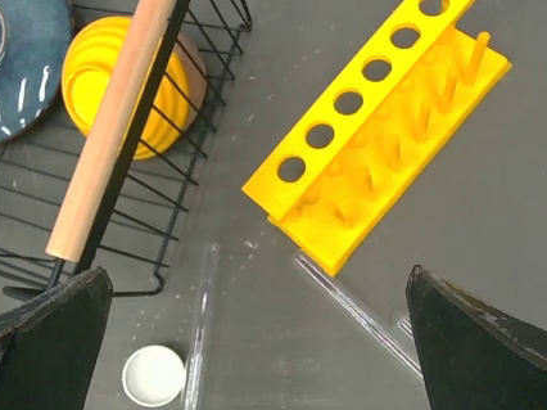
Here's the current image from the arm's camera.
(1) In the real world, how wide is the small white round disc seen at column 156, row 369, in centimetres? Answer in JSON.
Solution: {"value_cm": 5.3}
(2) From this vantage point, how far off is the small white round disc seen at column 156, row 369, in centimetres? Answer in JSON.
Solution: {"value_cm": 43.3}
